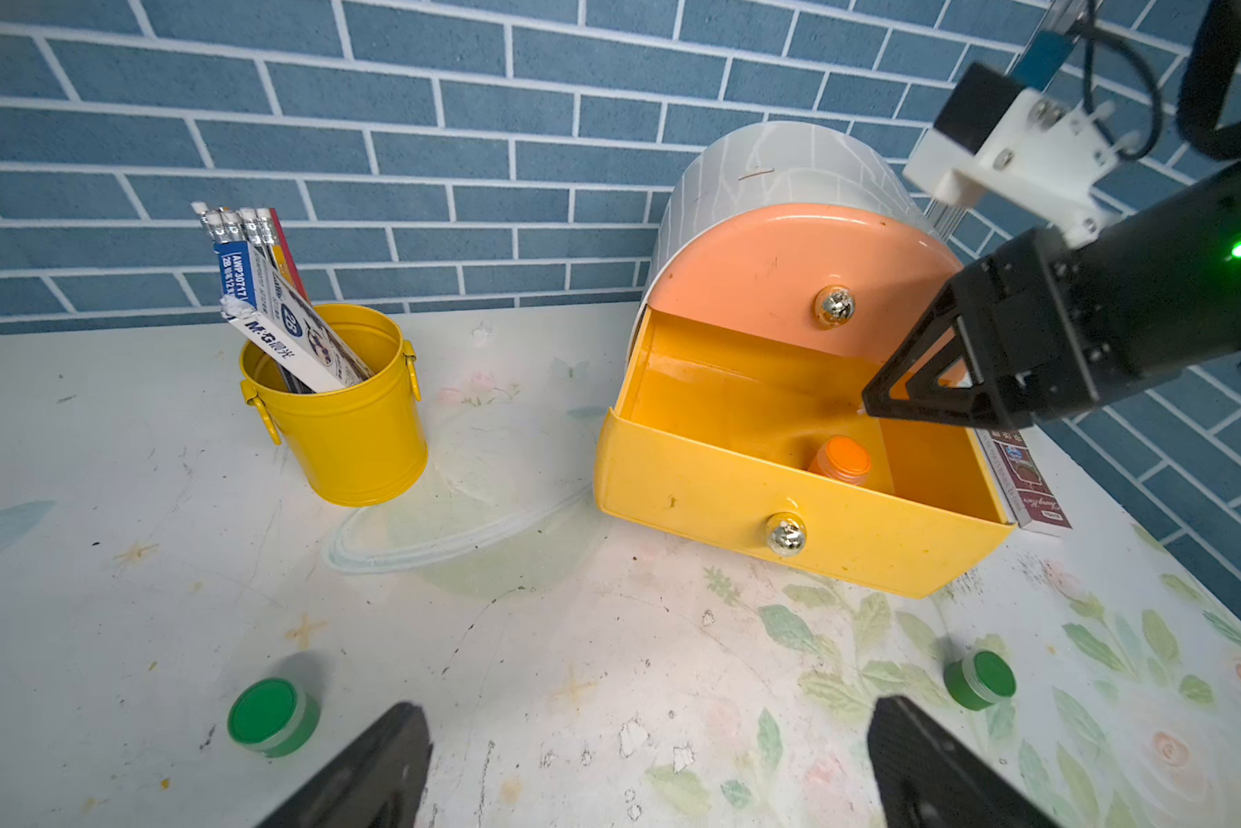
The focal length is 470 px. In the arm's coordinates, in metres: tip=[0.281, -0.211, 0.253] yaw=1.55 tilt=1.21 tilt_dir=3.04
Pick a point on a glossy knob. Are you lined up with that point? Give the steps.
Glossy knob: at (787, 535)
Spot straight below the gripper: (565, 825)
Offset right in the picture ~ 0.096 m
Offset up in the picture ~ 0.105 m
Picture right, in the arm's axes = (cos(yaw), sin(yaw)) = (cos(1.55), sin(1.55)) = (0.021, 1.000)
Picture up, in the arm's axes = (-sin(yaw), cos(yaw)) = (-1.000, 0.021)
Move = offset right * picture right + offset up * picture up = 0.096 * (0.021, 1.000) + 0.105 * (-1.000, 0.021) = (-0.103, 0.098) m
New position = tip + move = (0.281, -0.211) + (-0.103, 0.098) = (0.178, -0.113) m
Length of the move = sqrt((-0.103)**2 + 0.098**2) = 0.142 m
Lined up (within 0.02 m)? 0.142 >= 0.02, so no
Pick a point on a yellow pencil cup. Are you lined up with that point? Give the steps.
Yellow pencil cup: at (353, 431)
Spot straight below the gripper: (565, 825)
Offset right in the picture ~ -0.173 m
Offset up in the picture ~ 0.196 m
Picture right, in the arm's axes = (cos(yaw), sin(yaw)) = (cos(1.55), sin(1.55)) = (0.021, 1.000)
Picture up, in the arm's axes = (-sin(yaw), cos(yaw)) = (-1.000, 0.021)
Move = offset right * picture right + offset up * picture up = -0.173 * (0.021, 1.000) + 0.196 * (-1.000, 0.021) = (-0.200, -0.169) m
New position = tip + move = (0.281, -0.211) + (-0.200, -0.169) = (0.081, -0.380) m
Length of the move = sqrt((-0.200)**2 + (-0.169)**2) = 0.262 m
Lined up (within 0.02 m)? 0.262 >= 0.02, so no
